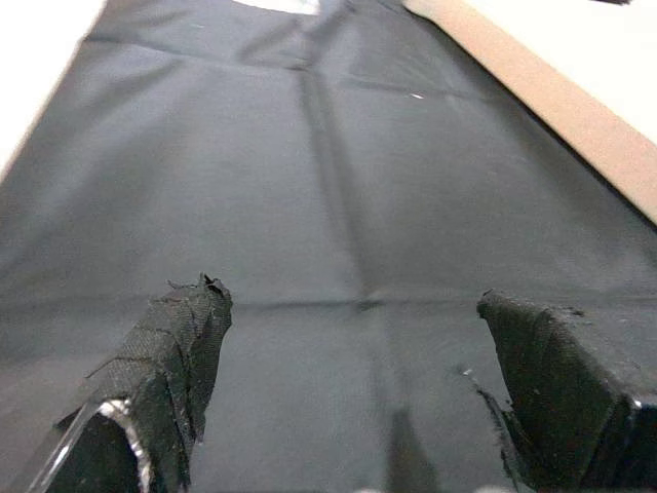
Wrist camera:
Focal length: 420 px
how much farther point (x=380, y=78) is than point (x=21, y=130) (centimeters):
12.8
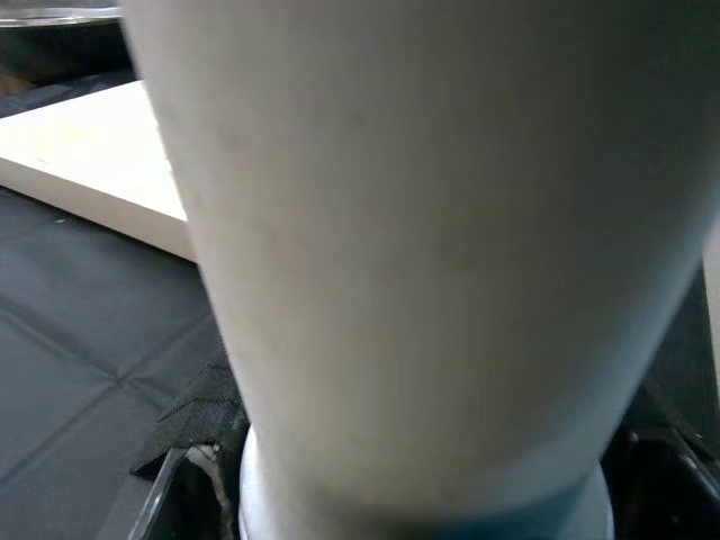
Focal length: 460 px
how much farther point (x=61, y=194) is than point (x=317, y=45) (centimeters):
32.6
